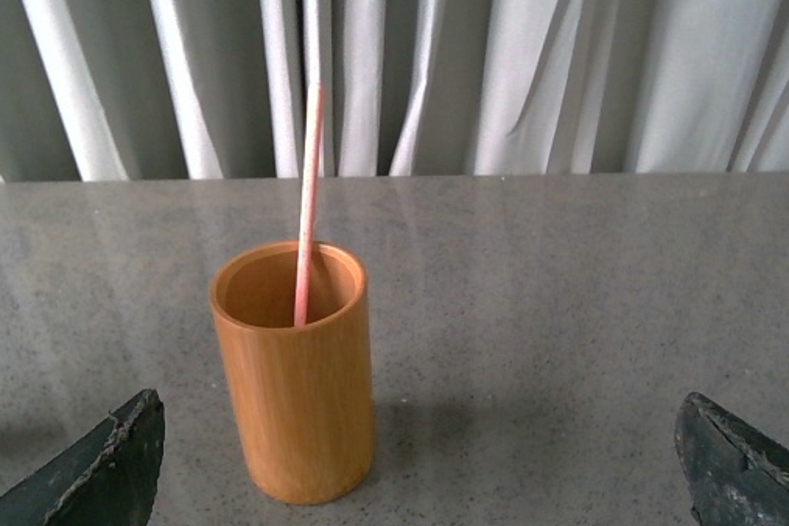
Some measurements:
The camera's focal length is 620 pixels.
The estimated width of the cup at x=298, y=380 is 0.074 m.
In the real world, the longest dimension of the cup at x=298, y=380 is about 0.148 m.
